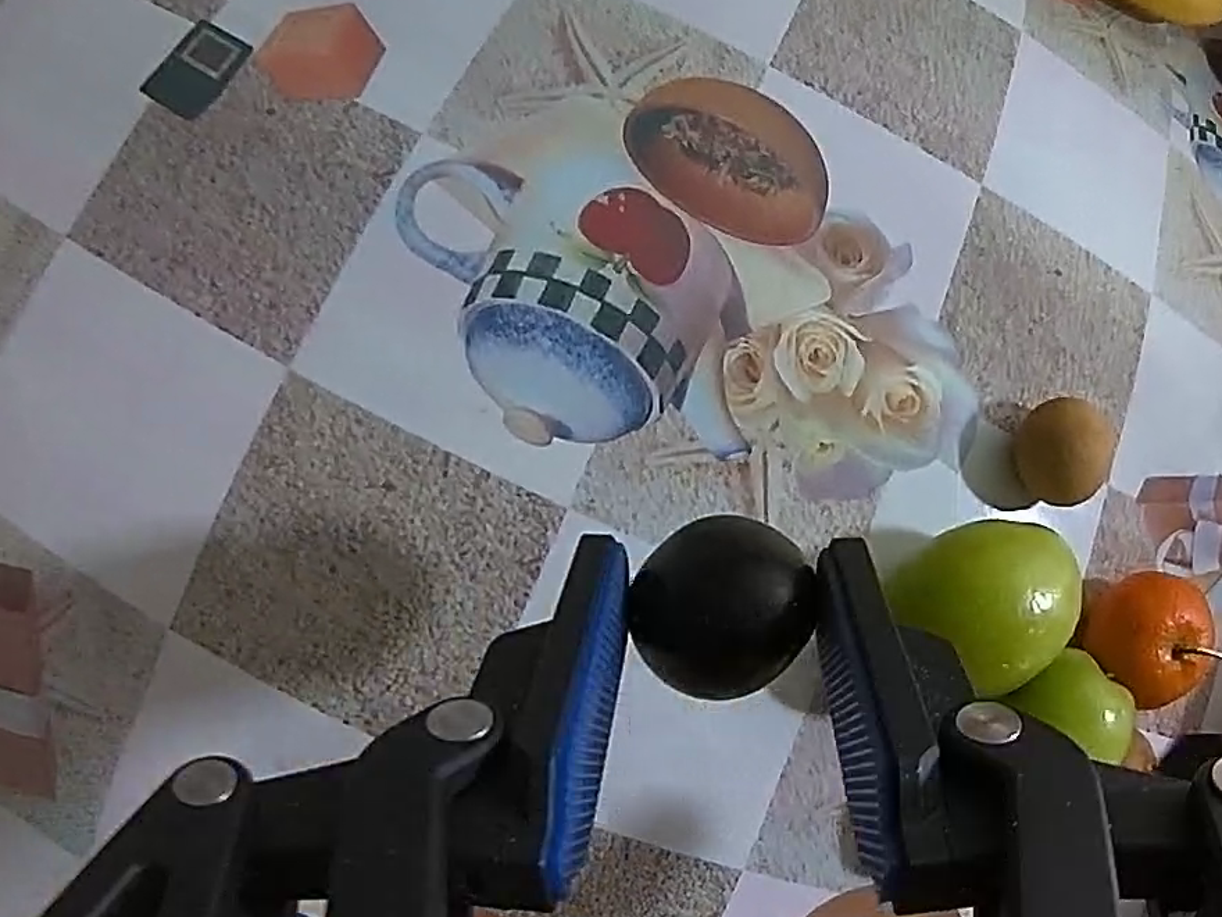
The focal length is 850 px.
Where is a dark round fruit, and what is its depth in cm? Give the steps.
Pixel: (722, 625)
Endpoints: (659, 544), (786, 671)
Span in the image = sqrt((786 - 659)^2 + (671 - 544)^2) = 180 px
Actual span ≈ 2.6 cm
Distance from the camera = focal length * actual span / span in the image = 850 * 2.6 / 180 = 12.3 cm
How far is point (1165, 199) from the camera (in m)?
0.251
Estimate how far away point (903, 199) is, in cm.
21.9
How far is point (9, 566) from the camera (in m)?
0.132
